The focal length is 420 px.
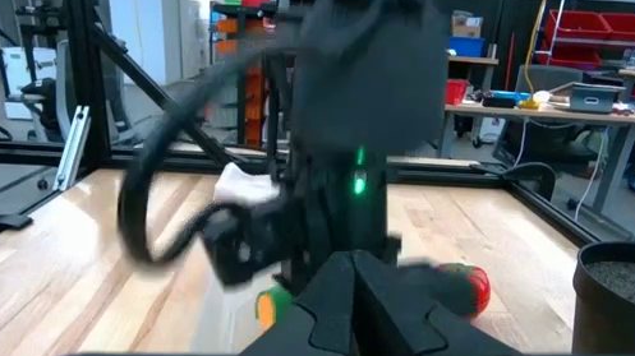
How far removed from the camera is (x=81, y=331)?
0.326 m

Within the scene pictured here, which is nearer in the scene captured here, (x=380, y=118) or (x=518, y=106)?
(x=380, y=118)

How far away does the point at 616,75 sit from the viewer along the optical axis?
10.615 feet

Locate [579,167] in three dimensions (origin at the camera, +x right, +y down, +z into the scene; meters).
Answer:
(1.618, -0.061, 2.588)

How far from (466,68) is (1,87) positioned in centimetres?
395.2

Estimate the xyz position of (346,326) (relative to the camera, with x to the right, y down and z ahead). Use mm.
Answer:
(5, 24, 65)

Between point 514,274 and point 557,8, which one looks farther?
point 557,8

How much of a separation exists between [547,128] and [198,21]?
3762mm

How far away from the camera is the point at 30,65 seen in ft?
11.345

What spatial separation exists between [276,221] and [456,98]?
2.053 metres

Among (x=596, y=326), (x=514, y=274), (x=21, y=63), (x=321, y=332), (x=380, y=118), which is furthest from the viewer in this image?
(x=21, y=63)

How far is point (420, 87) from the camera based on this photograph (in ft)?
0.542

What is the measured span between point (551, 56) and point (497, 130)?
809mm

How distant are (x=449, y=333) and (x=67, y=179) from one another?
26.51 inches

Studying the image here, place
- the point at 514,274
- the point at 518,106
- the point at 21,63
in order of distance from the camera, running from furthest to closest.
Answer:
the point at 21,63, the point at 518,106, the point at 514,274

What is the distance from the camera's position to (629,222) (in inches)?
101.69

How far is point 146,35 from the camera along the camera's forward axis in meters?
4.573

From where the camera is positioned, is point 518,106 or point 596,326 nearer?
point 596,326

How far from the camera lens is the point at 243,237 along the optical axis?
211 mm

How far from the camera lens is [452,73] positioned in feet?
11.834

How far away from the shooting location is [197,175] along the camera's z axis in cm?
69.2

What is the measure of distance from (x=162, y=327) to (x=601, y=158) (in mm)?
2967

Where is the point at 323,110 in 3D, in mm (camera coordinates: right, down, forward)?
(2, -26, 161)
